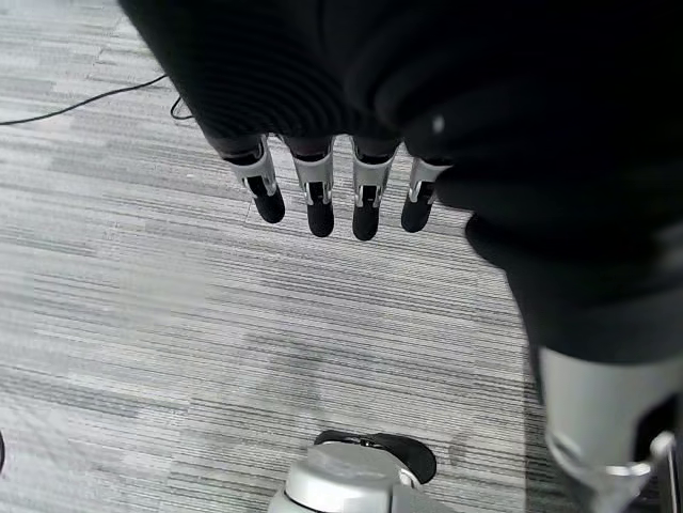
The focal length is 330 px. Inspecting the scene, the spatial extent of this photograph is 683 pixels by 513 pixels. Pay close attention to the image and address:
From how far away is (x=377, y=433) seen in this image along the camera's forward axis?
0.533 metres

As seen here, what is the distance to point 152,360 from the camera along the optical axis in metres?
0.570

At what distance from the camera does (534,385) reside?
1.902 ft

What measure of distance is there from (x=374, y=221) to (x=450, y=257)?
1.638ft

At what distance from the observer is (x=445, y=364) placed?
1.908 feet

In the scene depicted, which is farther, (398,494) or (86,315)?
(86,315)

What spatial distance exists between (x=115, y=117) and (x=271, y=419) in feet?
2.474

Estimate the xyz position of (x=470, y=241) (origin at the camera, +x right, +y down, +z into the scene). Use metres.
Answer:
(0.032, -0.009, 0.088)

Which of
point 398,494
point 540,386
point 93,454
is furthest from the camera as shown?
point 93,454

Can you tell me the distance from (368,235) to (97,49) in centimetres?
106.2

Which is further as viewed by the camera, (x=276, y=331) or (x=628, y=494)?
(x=276, y=331)

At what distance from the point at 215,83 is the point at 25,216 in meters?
0.874

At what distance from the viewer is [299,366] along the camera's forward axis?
57.2 cm

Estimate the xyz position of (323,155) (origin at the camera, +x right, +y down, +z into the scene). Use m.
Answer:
(-0.010, -0.049, 0.135)

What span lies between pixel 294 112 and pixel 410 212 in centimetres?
9.8

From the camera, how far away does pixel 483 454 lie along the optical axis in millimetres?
542

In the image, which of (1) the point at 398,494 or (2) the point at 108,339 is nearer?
(1) the point at 398,494

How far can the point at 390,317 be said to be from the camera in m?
0.603

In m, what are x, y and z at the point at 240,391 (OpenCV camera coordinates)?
(-0.179, 0.192, 0.557)

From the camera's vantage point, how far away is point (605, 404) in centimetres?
8.2

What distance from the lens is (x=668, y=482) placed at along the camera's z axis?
32.4 cm

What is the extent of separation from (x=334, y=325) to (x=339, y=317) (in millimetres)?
17

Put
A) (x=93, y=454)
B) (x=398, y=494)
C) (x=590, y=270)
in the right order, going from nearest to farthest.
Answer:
(x=590, y=270)
(x=398, y=494)
(x=93, y=454)
